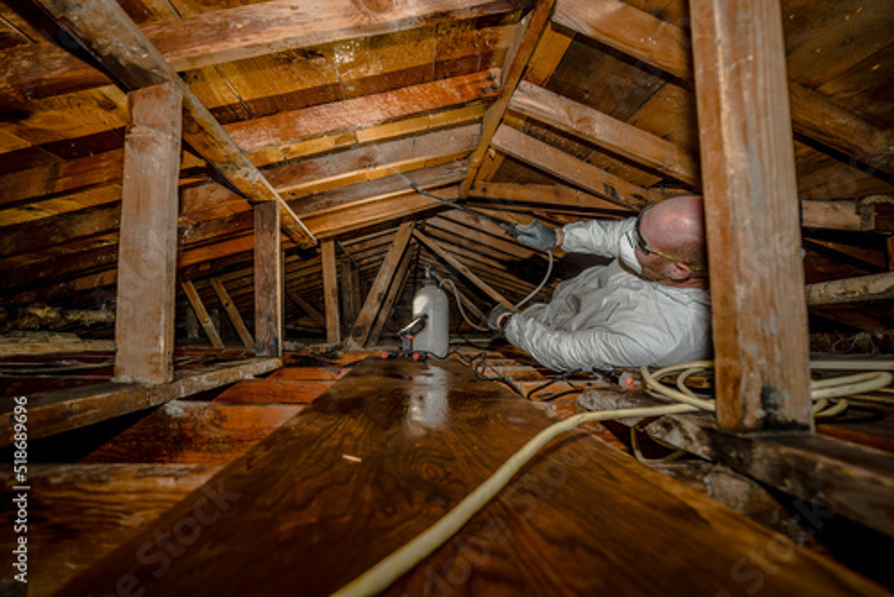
What's the depth of the white spray container in this frame?
=> The distance between the lens and the white spray container is 84.6 inches.
Which one's nearer, point 780,256 or the wooden beam at 147,236?
=> Of point 780,256 and the wooden beam at 147,236, the shallower in depth is point 780,256.
Depth-wise, point 751,399 or point 134,227: which comes first?
=> Point 751,399 and point 134,227 differ in depth, and the closer of them is point 751,399.
Is the separation between point 744,322 and the camera under 70 inches?
=> yes
